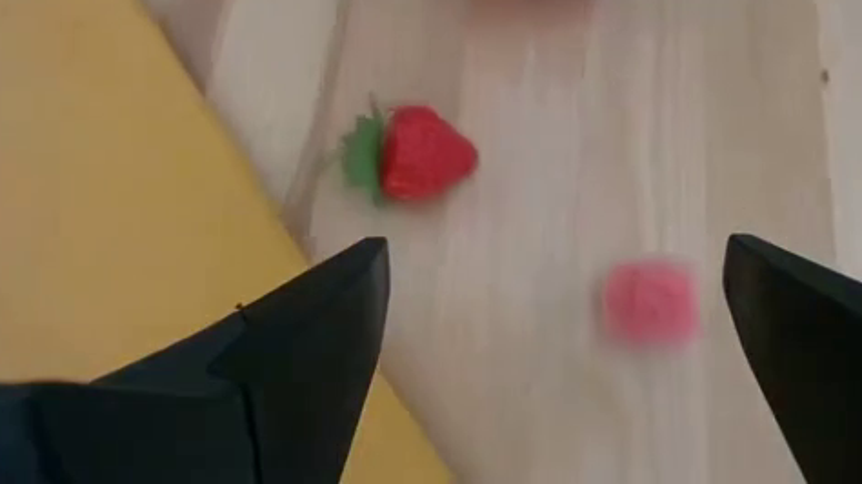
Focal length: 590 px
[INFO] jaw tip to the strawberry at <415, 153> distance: 9 centimetres
